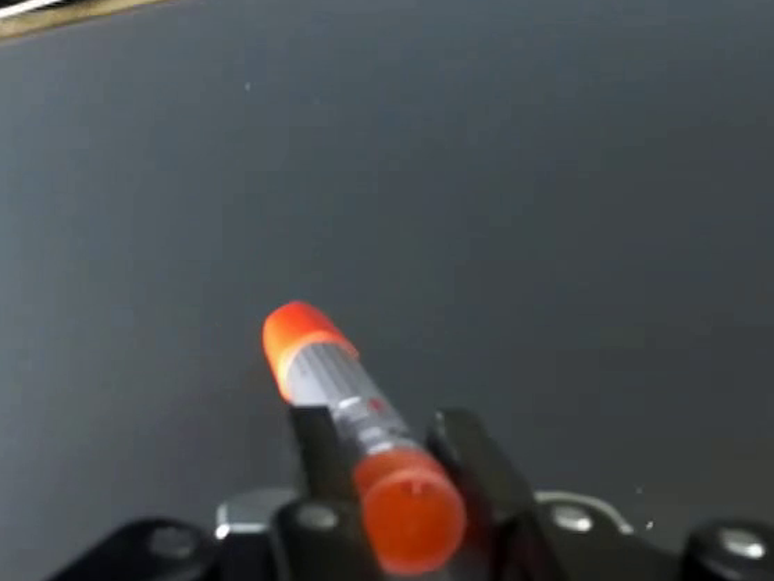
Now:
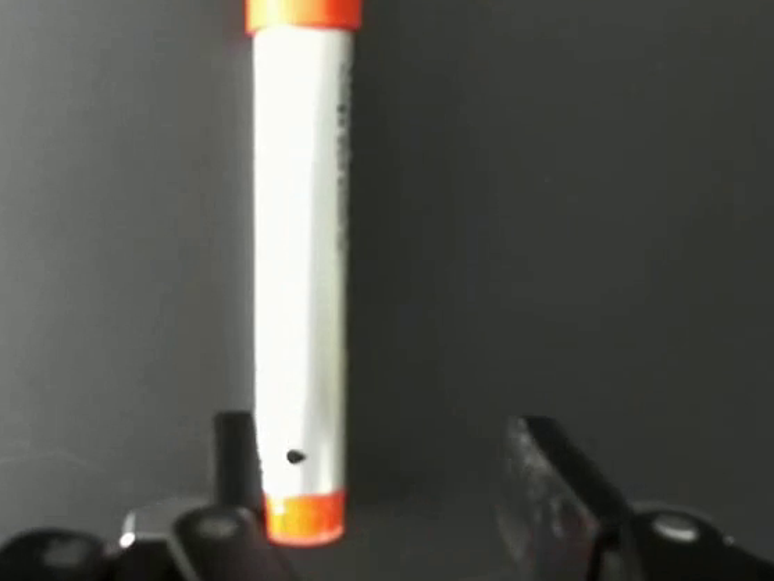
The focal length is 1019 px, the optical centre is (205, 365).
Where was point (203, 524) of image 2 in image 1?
on the gripper
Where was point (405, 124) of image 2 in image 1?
hidden
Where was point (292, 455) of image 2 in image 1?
out of view
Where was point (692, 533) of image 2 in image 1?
on the gripper
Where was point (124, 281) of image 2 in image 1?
out of view
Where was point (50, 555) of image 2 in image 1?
on the gripper
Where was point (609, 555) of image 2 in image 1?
on the gripper
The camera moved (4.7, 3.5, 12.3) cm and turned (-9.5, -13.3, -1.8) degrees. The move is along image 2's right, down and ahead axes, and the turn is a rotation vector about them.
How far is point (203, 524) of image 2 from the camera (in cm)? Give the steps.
Same point in image 1: it moves with the camera, so can't triangulate
Depth by eye ≈ 12.6 cm
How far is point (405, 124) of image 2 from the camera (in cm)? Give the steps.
Same point in image 1: hidden, so can't triangulate
Depth by eye ≈ 18.9 cm
